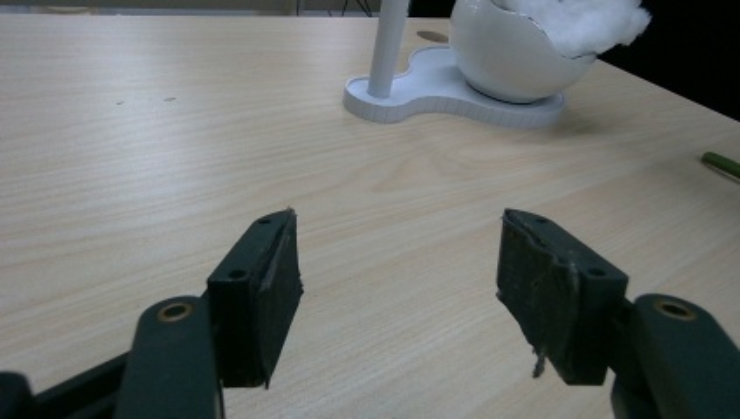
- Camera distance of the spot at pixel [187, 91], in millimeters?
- 299mm.
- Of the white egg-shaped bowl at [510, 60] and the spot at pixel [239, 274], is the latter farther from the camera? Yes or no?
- No.
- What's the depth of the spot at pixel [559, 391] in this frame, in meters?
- Estimated at 0.161m.
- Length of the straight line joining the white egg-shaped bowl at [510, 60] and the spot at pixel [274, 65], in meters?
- 0.217m
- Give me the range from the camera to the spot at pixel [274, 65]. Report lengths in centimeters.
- Roughly 36.8cm from the viewpoint.
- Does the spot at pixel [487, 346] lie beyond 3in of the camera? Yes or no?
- Yes.
